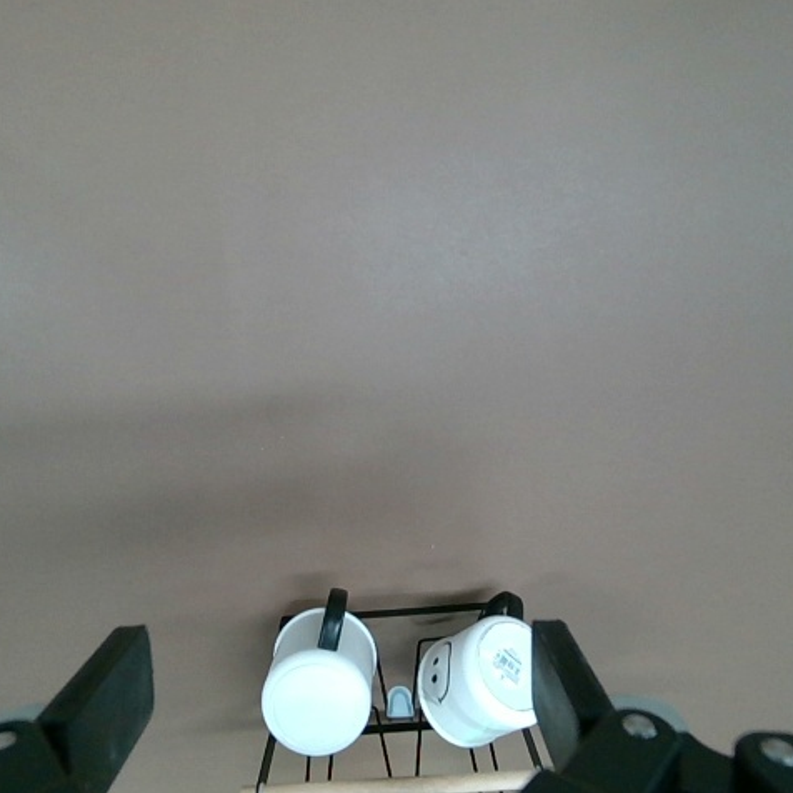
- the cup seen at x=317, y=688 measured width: 8.2 centimeters
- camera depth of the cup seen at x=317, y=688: 51.2 centimeters
